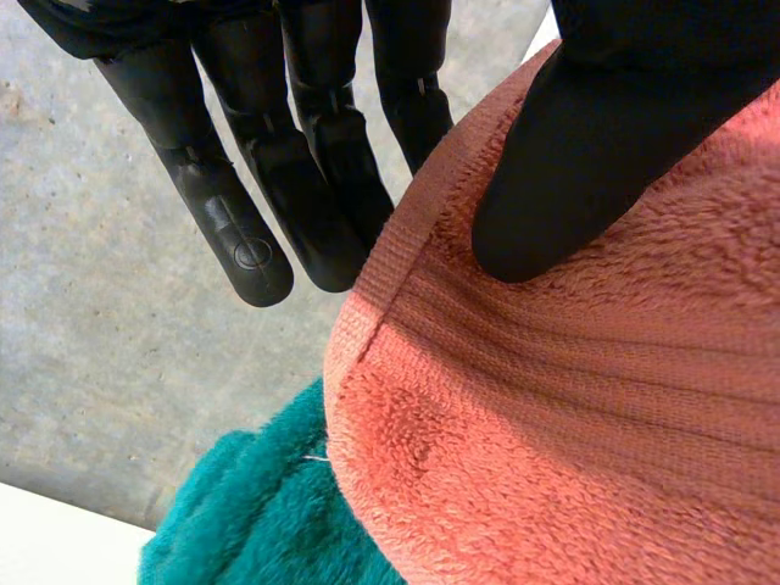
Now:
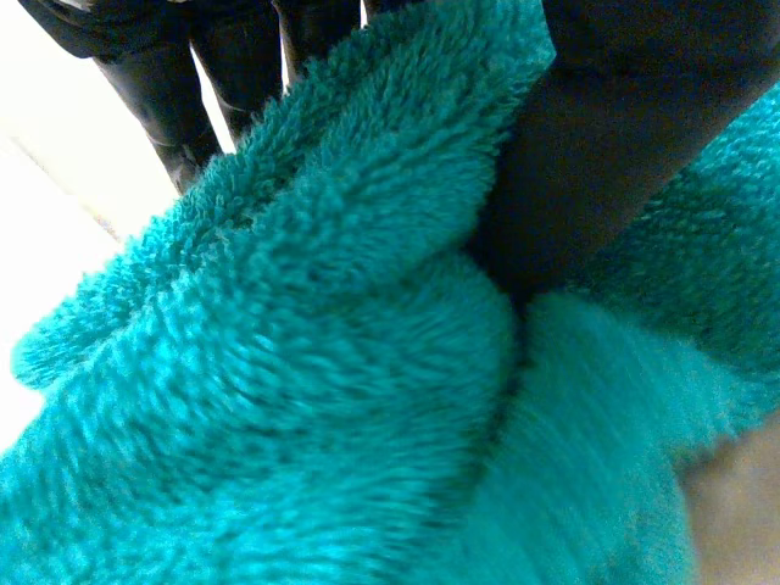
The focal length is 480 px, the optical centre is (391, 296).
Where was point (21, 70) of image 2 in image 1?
out of view
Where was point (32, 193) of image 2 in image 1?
out of view
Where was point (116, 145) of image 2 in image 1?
[29, 408]
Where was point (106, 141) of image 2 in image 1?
[17, 409]
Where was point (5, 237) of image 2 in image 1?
out of view
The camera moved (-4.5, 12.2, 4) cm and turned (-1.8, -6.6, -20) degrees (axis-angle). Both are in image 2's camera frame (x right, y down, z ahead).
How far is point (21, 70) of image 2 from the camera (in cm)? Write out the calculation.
Match in image 1: out of view, so can't triangulate
Estimated depth ≈ 43.3 cm
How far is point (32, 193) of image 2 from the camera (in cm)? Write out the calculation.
Match in image 1: out of view, so can't triangulate
Estimated depth ≈ 43.6 cm
